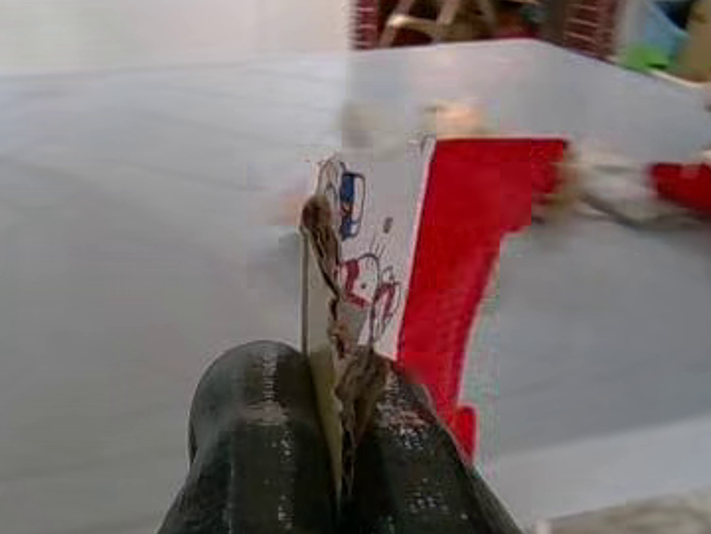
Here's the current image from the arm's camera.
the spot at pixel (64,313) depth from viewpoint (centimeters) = 40.0
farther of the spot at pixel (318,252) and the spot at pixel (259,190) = spot at pixel (259,190)
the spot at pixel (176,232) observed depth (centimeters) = 49.8
